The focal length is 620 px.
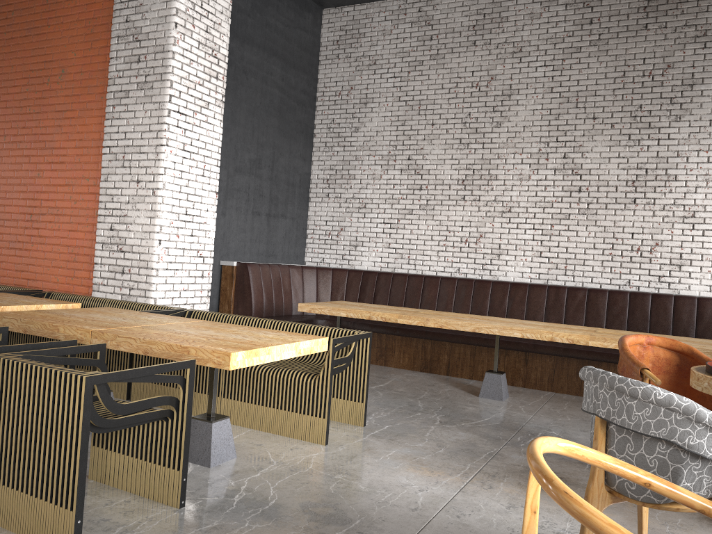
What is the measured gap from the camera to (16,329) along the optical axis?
382cm

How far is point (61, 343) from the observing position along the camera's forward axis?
3291 millimetres

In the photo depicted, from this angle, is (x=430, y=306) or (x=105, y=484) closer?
(x=105, y=484)

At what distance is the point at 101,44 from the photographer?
629 cm

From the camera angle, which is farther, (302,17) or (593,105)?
(302,17)

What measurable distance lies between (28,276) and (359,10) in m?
5.70

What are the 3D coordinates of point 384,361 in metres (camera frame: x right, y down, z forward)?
(0.34, 1.31, 7.52)

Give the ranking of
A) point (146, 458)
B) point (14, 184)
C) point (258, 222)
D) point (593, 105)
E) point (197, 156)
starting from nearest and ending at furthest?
point (146, 458) → point (197, 156) → point (14, 184) → point (593, 105) → point (258, 222)

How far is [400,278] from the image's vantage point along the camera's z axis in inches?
316

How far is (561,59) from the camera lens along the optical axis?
769cm

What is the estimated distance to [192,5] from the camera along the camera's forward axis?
6017 millimetres

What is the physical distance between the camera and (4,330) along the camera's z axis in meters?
3.66

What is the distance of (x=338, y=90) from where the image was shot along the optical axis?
909cm

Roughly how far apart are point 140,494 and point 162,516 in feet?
0.93

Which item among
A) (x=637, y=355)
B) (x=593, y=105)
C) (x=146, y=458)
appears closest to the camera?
(x=146, y=458)

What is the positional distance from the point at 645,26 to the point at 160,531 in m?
7.37

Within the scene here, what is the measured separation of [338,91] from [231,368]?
669 centimetres

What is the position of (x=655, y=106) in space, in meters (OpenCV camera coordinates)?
(3.49, -1.73, 7.18)

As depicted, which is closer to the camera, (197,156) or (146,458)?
(146,458)

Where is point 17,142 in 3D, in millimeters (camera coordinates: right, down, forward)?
(-3743, -1234, 6822)

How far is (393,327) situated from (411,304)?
542 millimetres

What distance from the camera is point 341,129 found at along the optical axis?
9.03 metres

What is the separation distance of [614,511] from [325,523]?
63.5 inches
